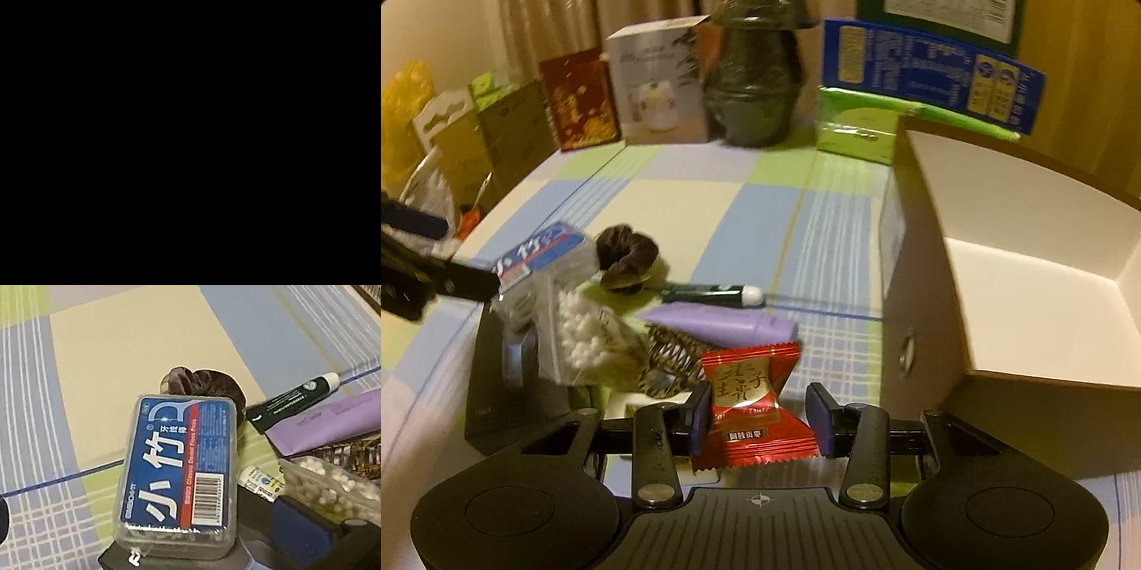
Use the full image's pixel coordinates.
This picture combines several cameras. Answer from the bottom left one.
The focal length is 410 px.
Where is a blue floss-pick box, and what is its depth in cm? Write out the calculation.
Position in the image: (181, 473)
Endpoints: (121, 474), (235, 479)
Apparent size = sqrt((235 - 121)**2 + (479 - 474)**2) = 114 px
Physical size ~ 5.4 cm
Depth = focal length * physical size / apparent size = 410 * 5.4 / 114 = 19.4 cm
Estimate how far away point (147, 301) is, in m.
0.375
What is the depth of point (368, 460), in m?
0.221
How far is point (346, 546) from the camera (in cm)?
8.1
